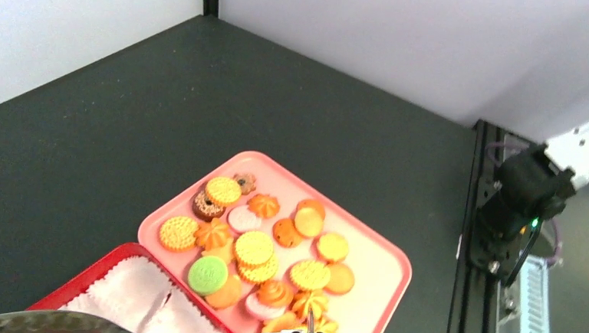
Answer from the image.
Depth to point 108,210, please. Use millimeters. 430
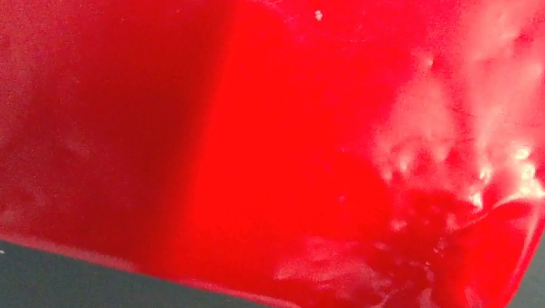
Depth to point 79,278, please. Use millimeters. 198
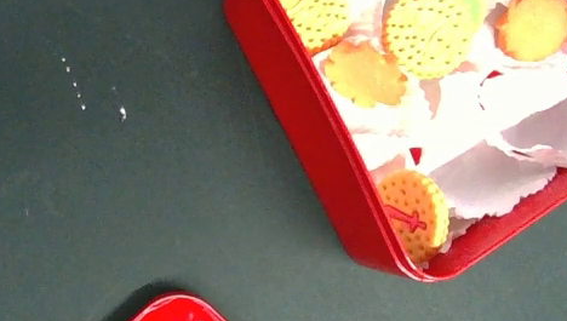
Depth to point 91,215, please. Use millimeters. 257
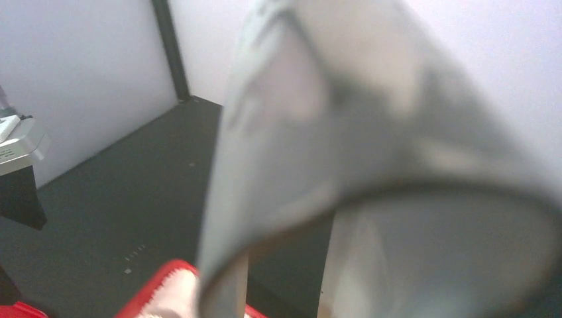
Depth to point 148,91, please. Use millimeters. 726
